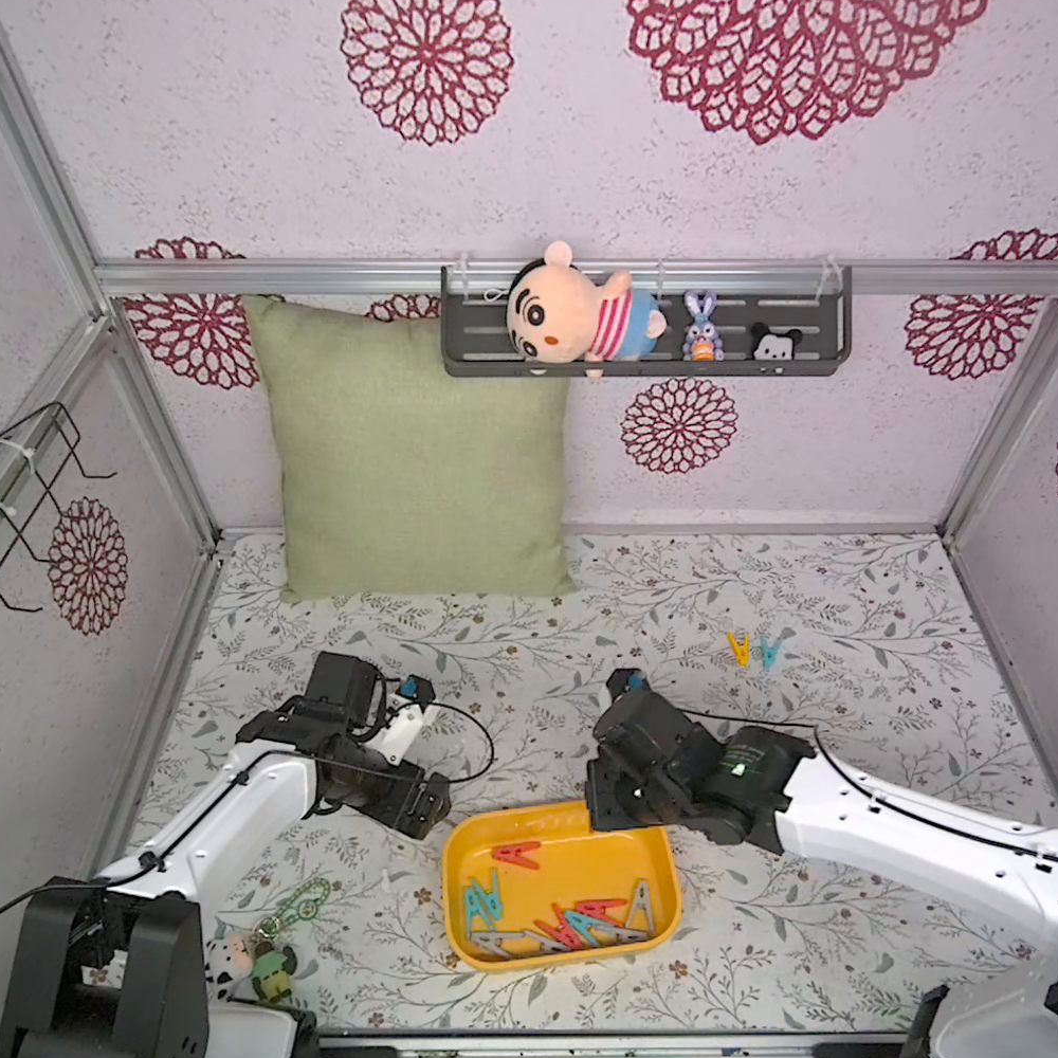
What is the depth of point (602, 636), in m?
1.12
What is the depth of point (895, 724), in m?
1.02
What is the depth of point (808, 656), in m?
1.09
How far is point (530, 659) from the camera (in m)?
1.09
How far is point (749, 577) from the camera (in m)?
1.19
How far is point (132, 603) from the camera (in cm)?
108.2
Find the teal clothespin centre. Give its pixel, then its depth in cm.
(582, 927), 84.5 cm
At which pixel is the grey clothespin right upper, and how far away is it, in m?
(642, 888), 0.871 m
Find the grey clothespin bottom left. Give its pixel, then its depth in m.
(489, 941), 0.836 m
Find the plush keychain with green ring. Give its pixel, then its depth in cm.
(273, 962), 82.0 cm
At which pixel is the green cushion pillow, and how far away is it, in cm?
(473, 463), 100.1 cm
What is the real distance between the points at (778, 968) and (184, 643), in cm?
88.5
